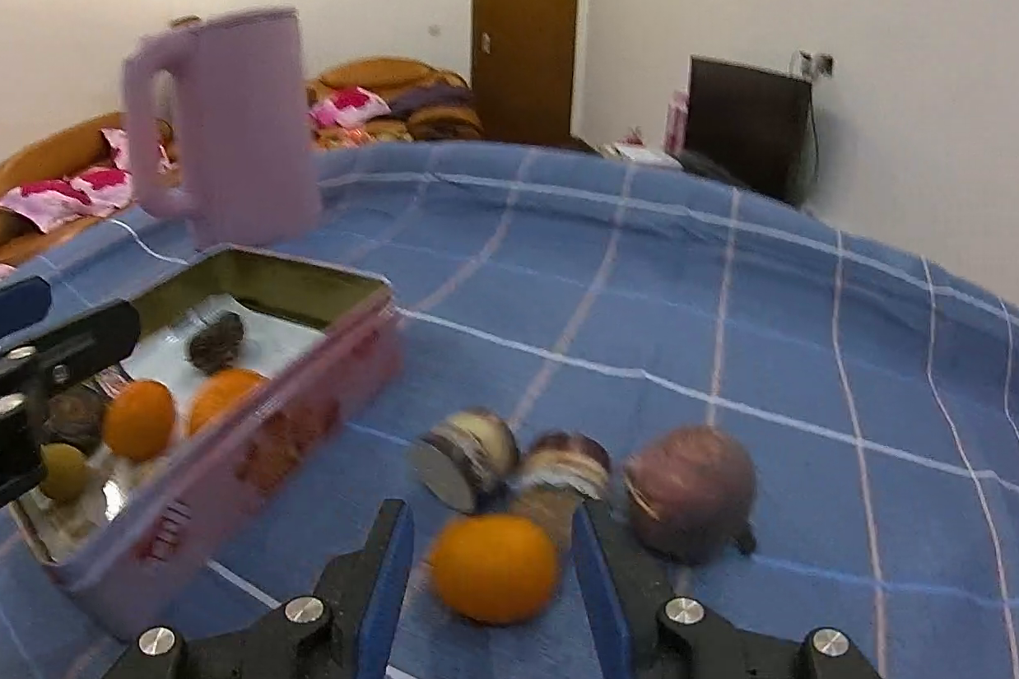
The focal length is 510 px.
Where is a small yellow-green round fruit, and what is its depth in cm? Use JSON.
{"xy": [64, 482], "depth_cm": 16.6}
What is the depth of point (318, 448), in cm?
21.2
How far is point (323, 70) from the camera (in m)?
3.452
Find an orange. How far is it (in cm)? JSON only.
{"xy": [494, 564], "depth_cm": 14.1}
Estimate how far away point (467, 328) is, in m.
0.293
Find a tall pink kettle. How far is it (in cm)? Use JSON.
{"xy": [247, 188], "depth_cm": 37.9}
